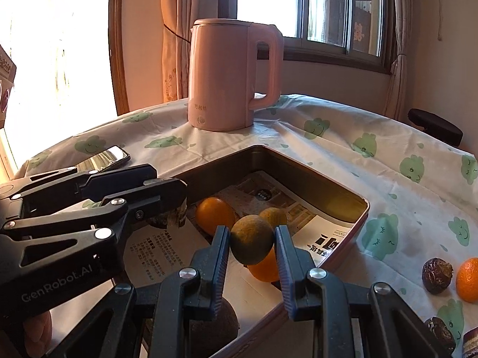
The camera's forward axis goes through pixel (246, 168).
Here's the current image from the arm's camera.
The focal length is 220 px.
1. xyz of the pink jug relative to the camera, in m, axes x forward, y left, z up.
(0.379, 0.049, 0.135)
